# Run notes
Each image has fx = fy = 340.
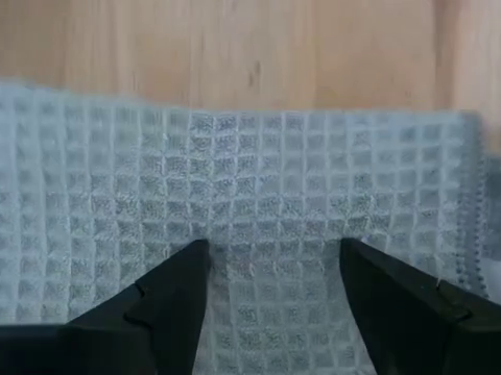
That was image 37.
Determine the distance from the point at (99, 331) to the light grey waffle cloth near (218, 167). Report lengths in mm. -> 71
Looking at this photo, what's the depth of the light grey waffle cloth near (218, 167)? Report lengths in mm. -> 108
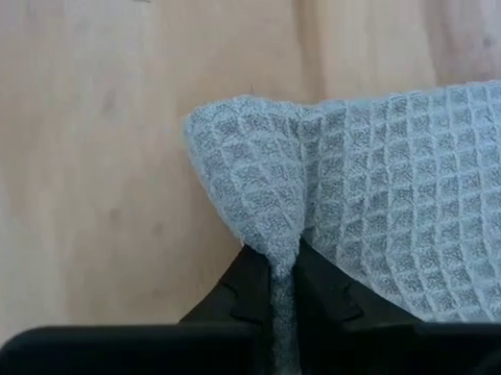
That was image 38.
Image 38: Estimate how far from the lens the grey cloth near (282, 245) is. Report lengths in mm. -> 92
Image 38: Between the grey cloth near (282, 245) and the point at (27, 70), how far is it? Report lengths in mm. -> 101
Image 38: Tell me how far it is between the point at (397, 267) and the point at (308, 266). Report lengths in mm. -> 42
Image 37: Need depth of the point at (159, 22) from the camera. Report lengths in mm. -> 128
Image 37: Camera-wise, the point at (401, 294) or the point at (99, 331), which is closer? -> point at (99, 331)
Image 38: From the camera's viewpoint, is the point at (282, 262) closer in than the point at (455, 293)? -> Yep.
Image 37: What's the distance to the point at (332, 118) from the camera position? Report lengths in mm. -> 111
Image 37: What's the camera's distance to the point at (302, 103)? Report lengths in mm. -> 128
